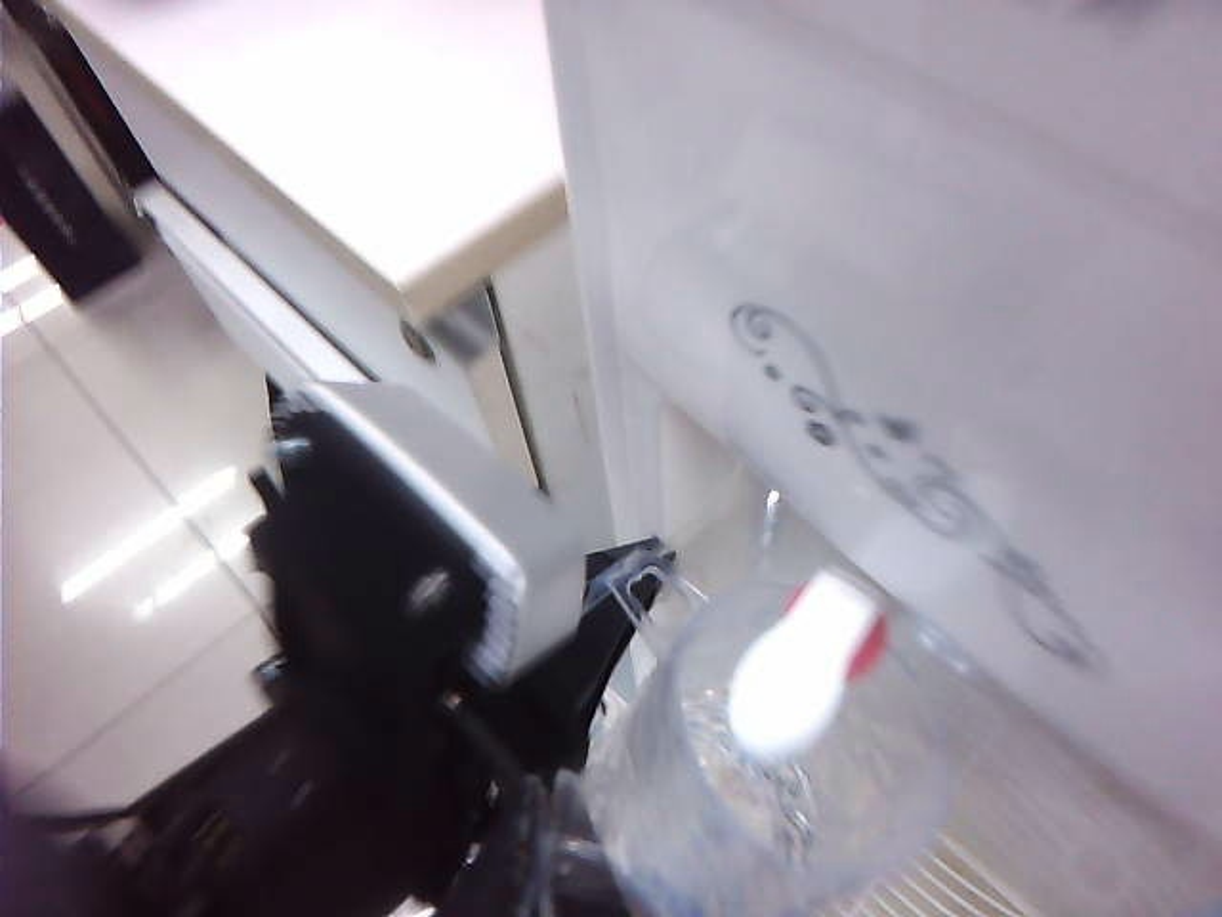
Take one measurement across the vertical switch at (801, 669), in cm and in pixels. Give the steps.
Physical span ~ 2.1 cm
Edge pixels: (759, 638), (840, 698)
Span in the image = sqrt((840 - 759)**2 + (698 - 638)**2) = 101 px
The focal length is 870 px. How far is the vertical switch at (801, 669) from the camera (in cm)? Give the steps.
Depth = focal length * physical span / span in the image = 870 * 2.1 / 101 = 18.1 cm
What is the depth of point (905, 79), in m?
0.11
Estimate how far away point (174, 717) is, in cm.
108.5
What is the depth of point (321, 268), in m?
0.45
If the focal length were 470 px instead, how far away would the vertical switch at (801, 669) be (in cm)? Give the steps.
Depth = focal length * physical span / span in the image = 470 * 2.1 / 101 = 9.8 cm
